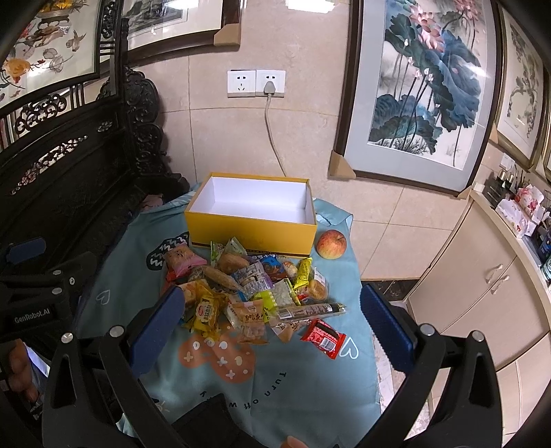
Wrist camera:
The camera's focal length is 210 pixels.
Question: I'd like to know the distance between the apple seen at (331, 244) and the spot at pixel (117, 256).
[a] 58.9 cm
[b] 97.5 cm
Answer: a

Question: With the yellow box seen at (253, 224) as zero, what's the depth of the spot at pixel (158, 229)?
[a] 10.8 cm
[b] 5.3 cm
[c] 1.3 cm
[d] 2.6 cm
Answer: a

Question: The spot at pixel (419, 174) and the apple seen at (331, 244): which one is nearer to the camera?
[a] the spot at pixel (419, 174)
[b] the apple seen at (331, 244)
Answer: b

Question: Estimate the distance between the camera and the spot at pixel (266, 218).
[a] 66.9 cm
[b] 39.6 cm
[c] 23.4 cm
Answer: a

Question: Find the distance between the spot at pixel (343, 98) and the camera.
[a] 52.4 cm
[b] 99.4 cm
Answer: a

